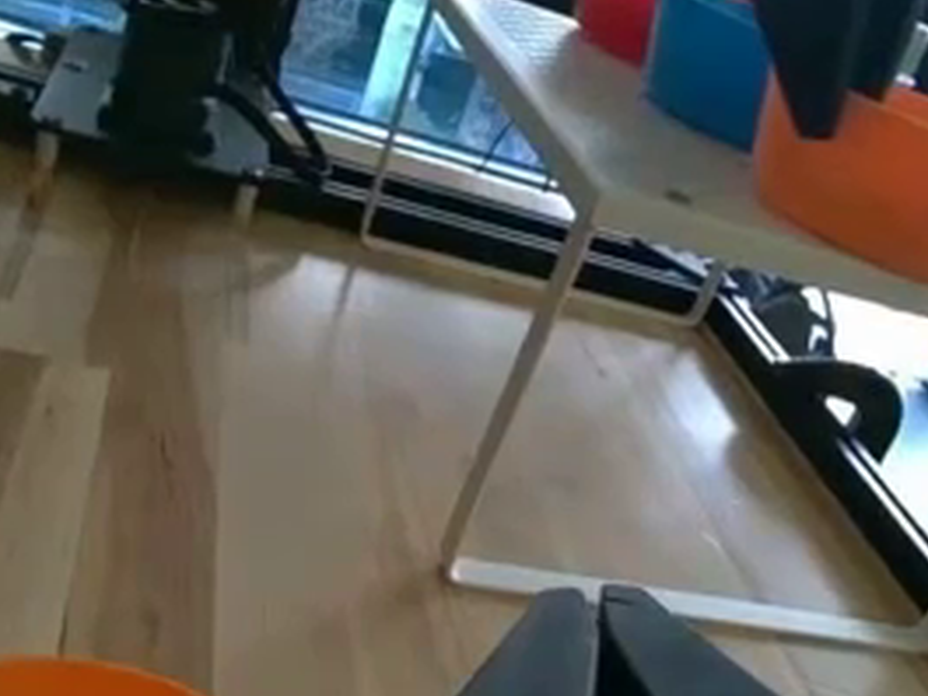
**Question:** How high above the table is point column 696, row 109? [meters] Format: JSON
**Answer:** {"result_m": 0.157}

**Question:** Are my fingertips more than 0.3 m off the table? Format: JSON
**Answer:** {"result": false}

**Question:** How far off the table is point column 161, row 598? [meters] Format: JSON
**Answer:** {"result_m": 0.000}

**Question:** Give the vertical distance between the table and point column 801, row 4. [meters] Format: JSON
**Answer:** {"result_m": 0.217}

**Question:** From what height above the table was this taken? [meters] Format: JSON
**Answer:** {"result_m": 0.244}

